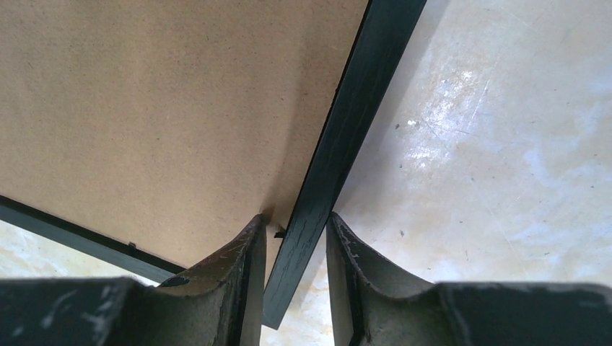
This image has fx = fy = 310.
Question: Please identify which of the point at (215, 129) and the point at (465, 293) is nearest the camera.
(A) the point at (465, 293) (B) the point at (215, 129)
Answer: A

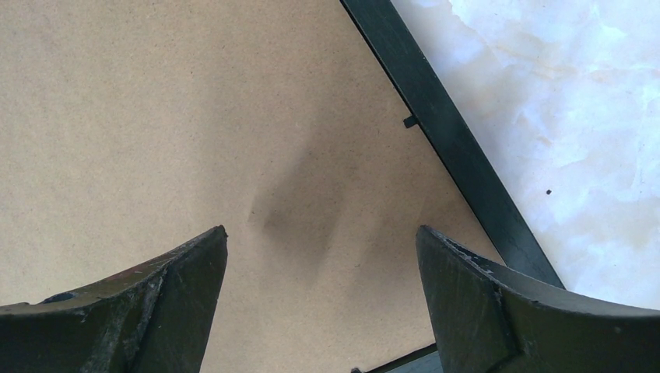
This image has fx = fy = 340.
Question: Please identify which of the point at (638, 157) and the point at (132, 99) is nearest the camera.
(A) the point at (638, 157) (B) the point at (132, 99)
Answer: A

